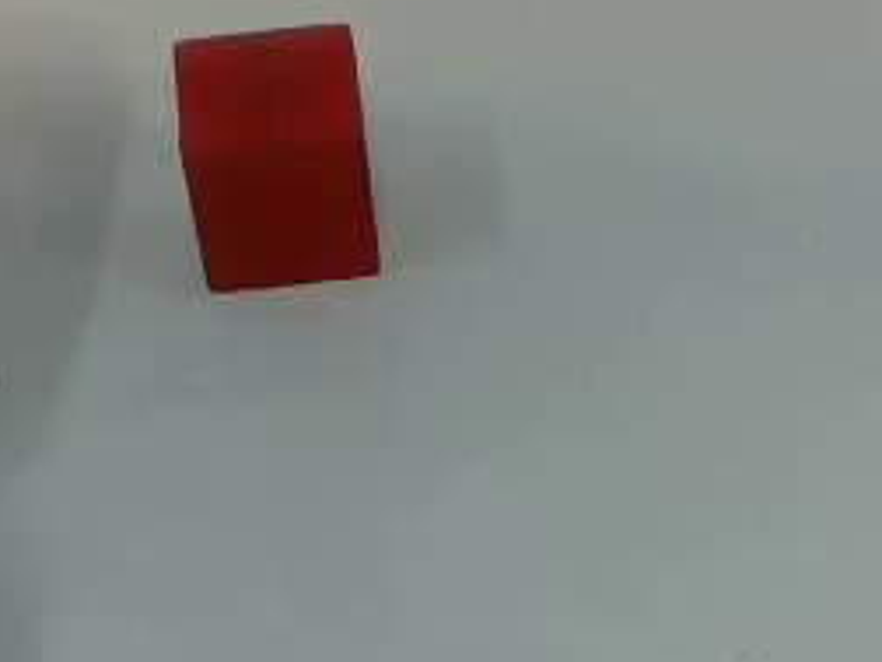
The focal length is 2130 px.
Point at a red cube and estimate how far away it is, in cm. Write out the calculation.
Position in the image: (267, 103)
Edges: (260, 31), (289, 282)
Span in the image = √((289 − 260)² + (282 − 31)²) = 253 px
Actual span ≈ 6.7 cm
Depth = focal length × actual span ÷ span in the image = 2130 × 6.7 ÷ 253 = 56.4 cm
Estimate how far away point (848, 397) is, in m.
0.548
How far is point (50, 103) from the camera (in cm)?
64.5
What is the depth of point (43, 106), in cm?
64.4
